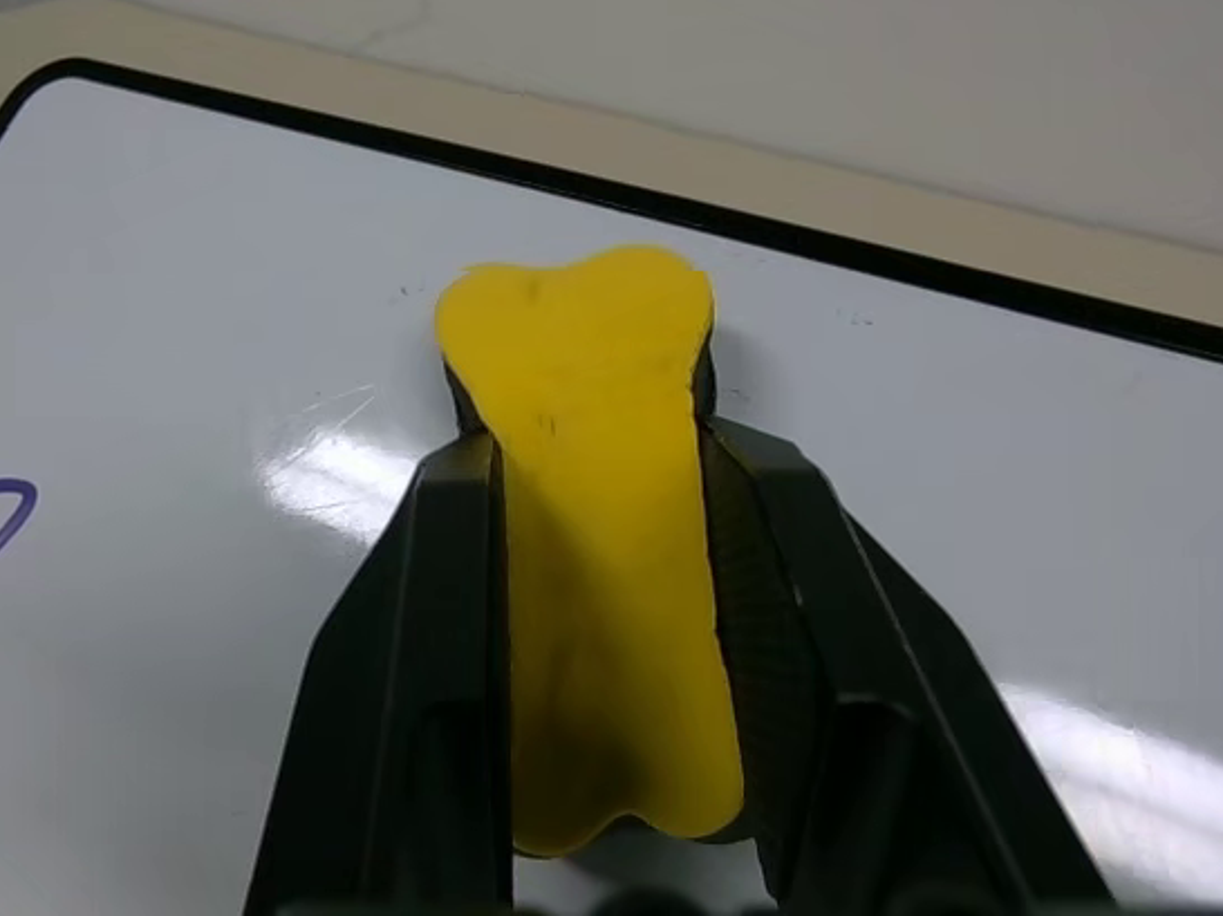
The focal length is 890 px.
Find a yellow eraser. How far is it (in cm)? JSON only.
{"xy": [572, 357], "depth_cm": 10.7}
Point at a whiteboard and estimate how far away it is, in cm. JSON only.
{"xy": [157, 316], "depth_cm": 14.6}
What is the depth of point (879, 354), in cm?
11.8
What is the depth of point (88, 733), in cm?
12.3
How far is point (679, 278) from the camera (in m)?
0.11
